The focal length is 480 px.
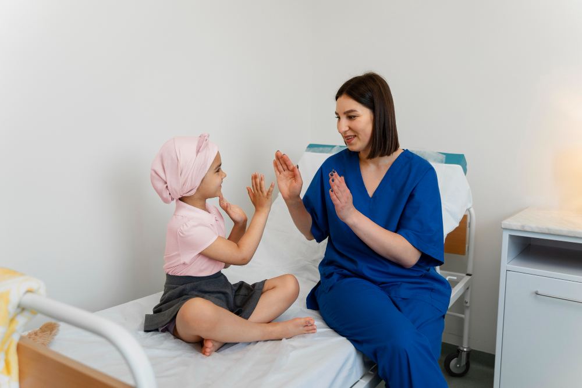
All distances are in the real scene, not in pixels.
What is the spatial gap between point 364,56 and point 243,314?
162 cm

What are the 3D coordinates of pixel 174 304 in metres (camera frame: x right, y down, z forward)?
(-0.33, 0.31, 1.35)

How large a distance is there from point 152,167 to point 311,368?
70 cm

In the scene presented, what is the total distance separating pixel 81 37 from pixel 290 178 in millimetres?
837

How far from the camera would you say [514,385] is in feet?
5.68

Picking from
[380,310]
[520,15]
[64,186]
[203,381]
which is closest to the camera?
[203,381]

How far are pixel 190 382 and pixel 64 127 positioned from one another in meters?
0.96

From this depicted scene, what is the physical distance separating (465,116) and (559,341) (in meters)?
1.04

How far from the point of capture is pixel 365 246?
1.51 m

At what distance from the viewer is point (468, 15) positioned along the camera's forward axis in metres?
2.17

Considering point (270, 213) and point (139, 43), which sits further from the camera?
point (270, 213)

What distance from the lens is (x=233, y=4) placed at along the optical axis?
2.20 meters

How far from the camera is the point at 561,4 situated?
1952mm

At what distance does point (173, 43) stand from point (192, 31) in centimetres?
13

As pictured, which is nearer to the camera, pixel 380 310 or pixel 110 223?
pixel 380 310

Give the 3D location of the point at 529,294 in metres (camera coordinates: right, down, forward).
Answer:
(0.83, 0.35, 1.69)

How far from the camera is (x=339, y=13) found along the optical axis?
101 inches

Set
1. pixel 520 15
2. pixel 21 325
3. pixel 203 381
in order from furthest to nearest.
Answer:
pixel 520 15
pixel 203 381
pixel 21 325

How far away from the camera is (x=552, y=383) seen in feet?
5.46

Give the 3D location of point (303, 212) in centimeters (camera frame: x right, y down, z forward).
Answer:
(4, 6, 163)

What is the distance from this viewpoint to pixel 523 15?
204cm

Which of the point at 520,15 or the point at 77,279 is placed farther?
the point at 520,15

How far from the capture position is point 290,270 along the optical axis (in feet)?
6.26
